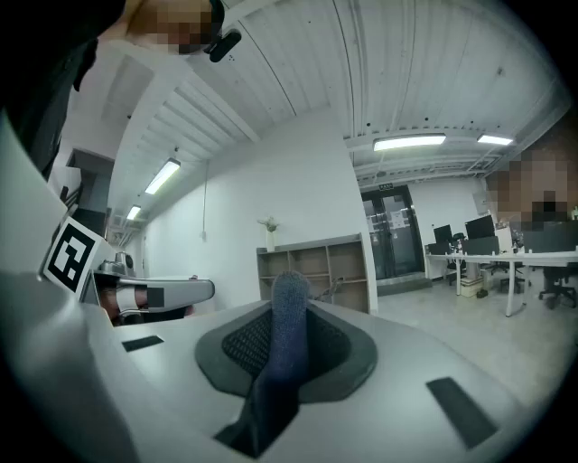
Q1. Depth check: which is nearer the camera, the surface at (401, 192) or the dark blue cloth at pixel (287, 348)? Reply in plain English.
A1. Weighing the surface at (401, 192) against the dark blue cloth at pixel (287, 348) for camera distance, the nearer is the dark blue cloth at pixel (287, 348).

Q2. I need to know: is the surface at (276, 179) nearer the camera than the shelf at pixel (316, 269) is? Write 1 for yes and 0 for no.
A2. 0

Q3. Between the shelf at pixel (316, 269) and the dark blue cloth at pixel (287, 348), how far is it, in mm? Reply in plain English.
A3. The direct distance between the dark blue cloth at pixel (287, 348) and the shelf at pixel (316, 269) works out to 1036 mm.

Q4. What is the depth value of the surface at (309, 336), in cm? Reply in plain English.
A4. The camera sees the surface at (309, 336) at a depth of 8.5 cm.

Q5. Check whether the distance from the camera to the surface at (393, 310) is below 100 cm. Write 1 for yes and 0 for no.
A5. 0

